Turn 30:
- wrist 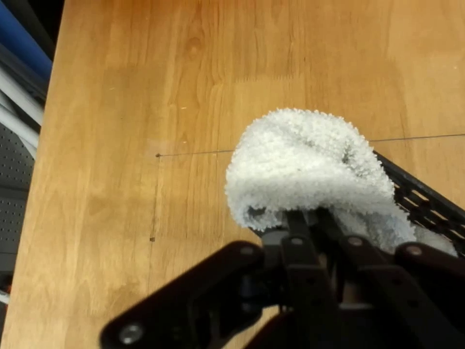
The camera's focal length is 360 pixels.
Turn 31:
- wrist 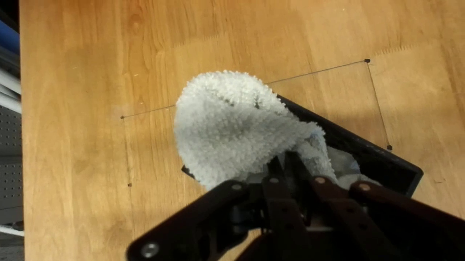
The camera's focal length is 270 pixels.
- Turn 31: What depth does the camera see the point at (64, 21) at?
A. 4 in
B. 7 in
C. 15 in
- C
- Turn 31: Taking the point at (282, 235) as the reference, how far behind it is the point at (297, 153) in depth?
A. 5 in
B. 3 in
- B
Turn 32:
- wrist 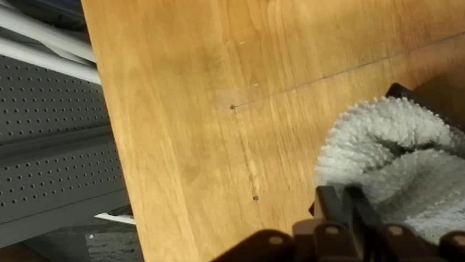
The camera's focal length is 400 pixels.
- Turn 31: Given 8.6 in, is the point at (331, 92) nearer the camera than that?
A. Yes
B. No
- B
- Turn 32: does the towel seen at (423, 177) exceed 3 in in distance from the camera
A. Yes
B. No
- A
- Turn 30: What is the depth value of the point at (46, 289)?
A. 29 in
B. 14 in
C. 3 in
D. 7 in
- B
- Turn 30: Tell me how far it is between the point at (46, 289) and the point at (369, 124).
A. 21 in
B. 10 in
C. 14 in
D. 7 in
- C
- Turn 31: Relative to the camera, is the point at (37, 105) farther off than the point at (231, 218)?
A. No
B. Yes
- B
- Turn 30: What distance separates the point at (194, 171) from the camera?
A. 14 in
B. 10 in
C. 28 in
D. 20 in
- A
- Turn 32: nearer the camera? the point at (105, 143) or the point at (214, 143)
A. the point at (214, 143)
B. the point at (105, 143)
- A
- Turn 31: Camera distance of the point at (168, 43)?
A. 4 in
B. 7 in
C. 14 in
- C
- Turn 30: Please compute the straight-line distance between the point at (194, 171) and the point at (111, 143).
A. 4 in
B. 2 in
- A
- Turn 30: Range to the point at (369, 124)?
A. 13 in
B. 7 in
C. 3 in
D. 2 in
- A
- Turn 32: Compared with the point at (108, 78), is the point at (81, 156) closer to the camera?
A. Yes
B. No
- B
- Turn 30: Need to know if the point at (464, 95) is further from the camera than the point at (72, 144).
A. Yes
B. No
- B
